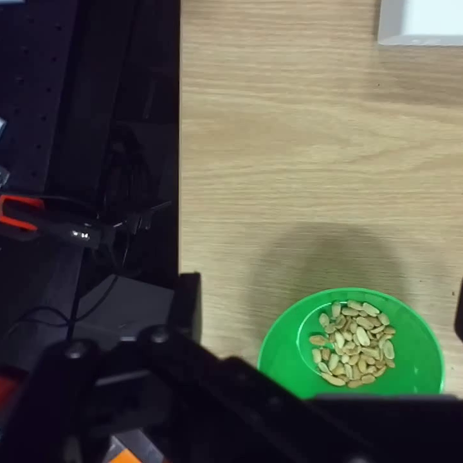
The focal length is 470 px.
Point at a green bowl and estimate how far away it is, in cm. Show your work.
Location: (286, 362)
Edges: (261, 346), (435, 338)
Size in the image = sqrt((435 - 261)^2 + (346 - 338)^2) = 174 px
True size: about 14.8 cm
Depth = focal length * true size / size in the image = 470 * 14.8 / 174 = 40.0 cm
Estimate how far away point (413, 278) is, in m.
0.451
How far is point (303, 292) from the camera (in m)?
0.463
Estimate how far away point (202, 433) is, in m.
0.096
